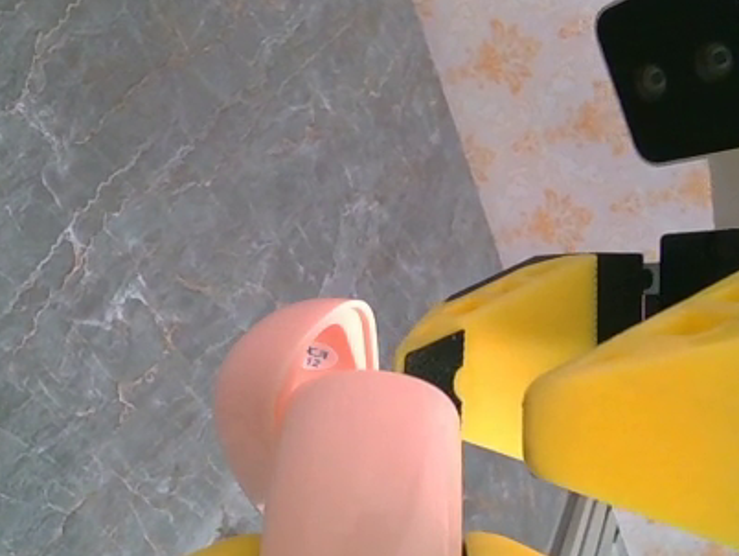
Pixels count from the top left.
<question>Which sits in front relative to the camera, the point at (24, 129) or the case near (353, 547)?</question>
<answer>the case near (353, 547)</answer>
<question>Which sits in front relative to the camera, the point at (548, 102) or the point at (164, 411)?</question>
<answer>the point at (164, 411)</answer>
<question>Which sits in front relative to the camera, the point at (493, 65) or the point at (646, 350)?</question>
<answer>the point at (646, 350)</answer>
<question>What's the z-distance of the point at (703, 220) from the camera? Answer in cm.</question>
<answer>roughly 56.6 centimeters</answer>
